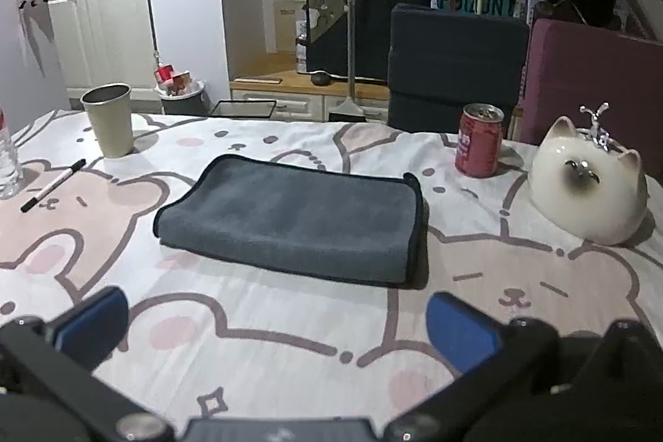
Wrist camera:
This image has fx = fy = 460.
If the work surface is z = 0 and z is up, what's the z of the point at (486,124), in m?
0.080 metres.

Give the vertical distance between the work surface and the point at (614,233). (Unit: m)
0.023 metres.

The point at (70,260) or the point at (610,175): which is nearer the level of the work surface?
The point at (70,260).

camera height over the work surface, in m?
0.340 metres.

